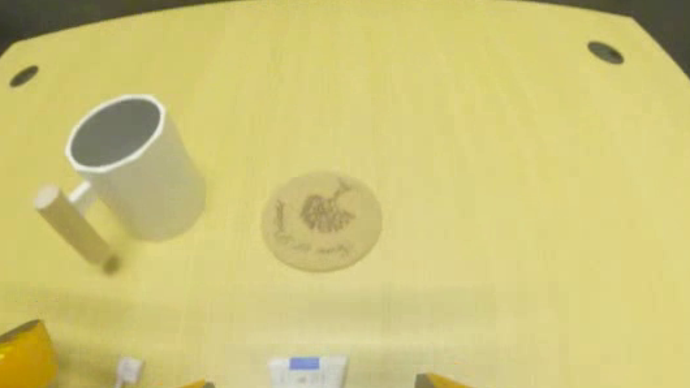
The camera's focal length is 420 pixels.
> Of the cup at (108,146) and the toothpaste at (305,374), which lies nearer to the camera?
The toothpaste
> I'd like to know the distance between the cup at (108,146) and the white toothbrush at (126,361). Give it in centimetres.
18.6 cm
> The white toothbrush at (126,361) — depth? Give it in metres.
0.268 m
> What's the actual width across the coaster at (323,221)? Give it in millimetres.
94 mm
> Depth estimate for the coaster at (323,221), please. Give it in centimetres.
32.4 cm
